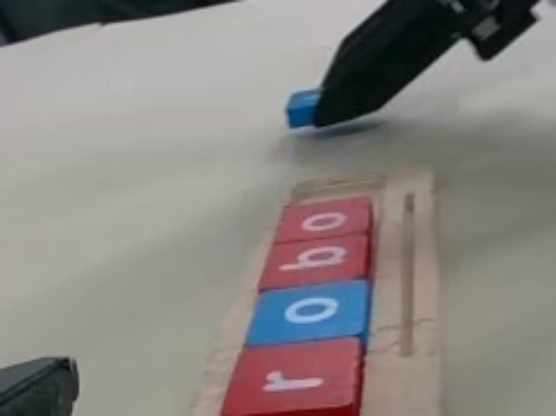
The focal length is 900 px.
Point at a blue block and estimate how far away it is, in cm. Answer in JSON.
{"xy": [310, 313], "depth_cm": 24.5}
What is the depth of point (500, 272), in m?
0.270
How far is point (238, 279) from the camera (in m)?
0.298
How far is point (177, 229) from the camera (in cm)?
34.6
